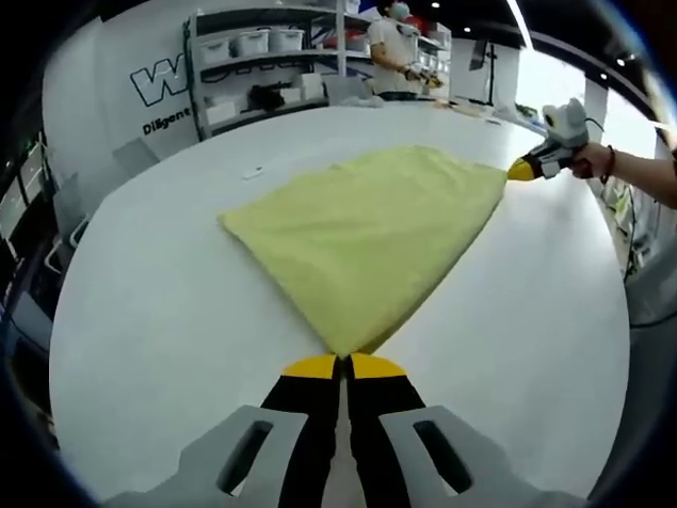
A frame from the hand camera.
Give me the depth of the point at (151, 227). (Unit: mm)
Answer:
251 millimetres
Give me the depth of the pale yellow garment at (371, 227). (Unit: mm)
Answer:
196 millimetres
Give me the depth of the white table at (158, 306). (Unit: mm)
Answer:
152 millimetres
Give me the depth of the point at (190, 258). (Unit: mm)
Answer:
196 millimetres
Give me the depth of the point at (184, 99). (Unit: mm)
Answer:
1480 millimetres
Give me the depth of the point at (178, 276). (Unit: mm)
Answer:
178 millimetres
